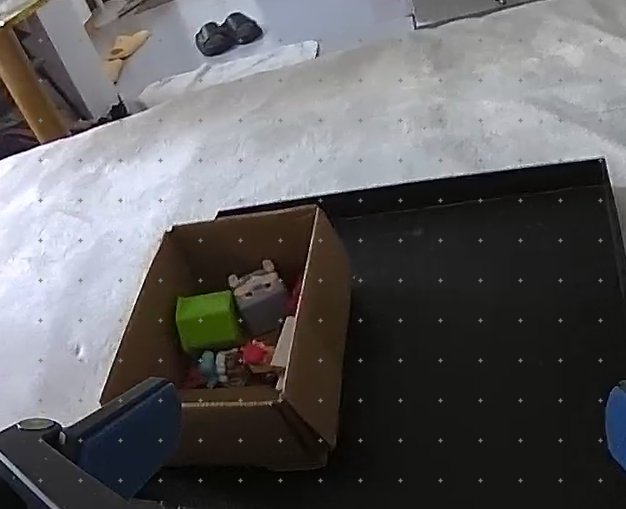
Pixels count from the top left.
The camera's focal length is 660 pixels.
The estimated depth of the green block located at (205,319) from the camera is 0.560m.
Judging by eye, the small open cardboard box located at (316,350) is 0.488m from the camera.
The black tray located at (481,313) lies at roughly 0.537m from the camera.
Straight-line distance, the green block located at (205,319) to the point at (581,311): 0.313m.
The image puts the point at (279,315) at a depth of 0.582m.
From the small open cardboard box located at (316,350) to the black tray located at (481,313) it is 0.148m.
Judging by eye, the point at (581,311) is 0.502m from the camera.
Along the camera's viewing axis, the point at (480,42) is 0.876m out.
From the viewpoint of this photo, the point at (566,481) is 0.408m away.
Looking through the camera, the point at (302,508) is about 0.463m away.
